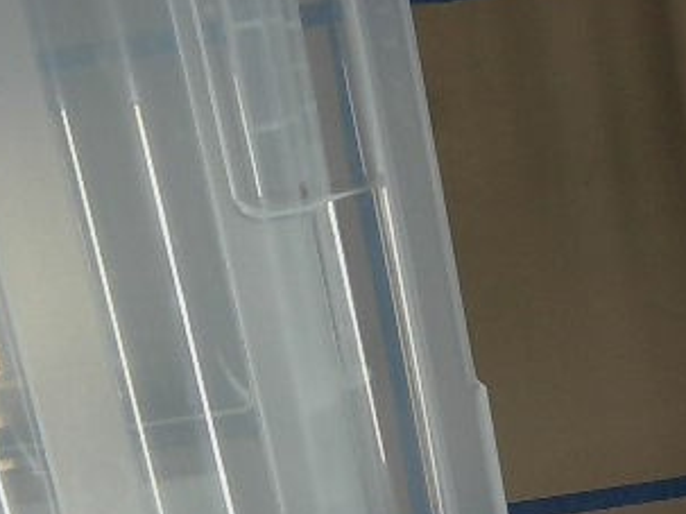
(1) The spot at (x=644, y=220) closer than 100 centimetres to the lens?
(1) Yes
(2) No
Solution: 1
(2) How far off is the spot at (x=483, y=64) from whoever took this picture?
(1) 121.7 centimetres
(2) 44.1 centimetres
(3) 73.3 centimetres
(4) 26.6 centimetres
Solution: 2
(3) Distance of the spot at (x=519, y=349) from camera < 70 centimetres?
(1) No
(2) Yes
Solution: 2
